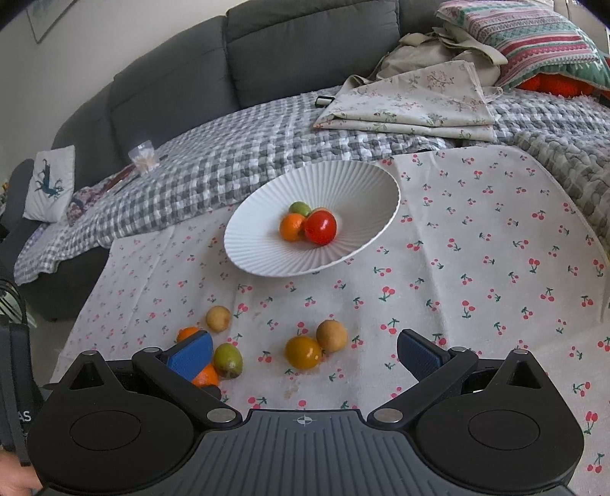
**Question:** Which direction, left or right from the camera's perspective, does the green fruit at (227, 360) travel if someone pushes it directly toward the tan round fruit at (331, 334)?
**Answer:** right

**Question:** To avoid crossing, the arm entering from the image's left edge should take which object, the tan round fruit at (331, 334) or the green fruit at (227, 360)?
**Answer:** the green fruit

